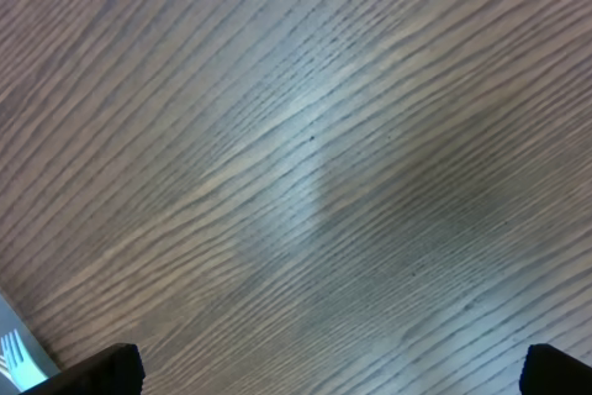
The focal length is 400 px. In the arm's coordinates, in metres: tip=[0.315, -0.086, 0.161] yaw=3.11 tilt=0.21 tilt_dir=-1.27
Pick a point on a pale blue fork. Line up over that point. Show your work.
Pale blue fork: at (26, 372)
Spot straight below the gripper: (345, 215)
Offset right in the image ~ -0.241 m
Offset up in the image ~ -0.127 m
Image right, in the arm's axes = (cos(yaw), sin(yaw)) = (cos(3.11), sin(3.11)) = (-1.000, 0.032)
Image up, in the arm's axes = (-sin(yaw), cos(yaw)) = (-0.032, -1.000)
Move = offset right * image right + offset up * image up = -0.241 * (-1.000, 0.032) + (-0.127) * (-0.032, -1.000) = (0.245, 0.119) m
New position = tip + move = (0.315, -0.086) + (0.245, 0.119) = (0.560, 0.033) m
Distance to move = sqrt(0.245**2 + 0.119**2) = 0.272 m
Lined up before the move (within 0.02 m)? 0.272 >= 0.02, so no
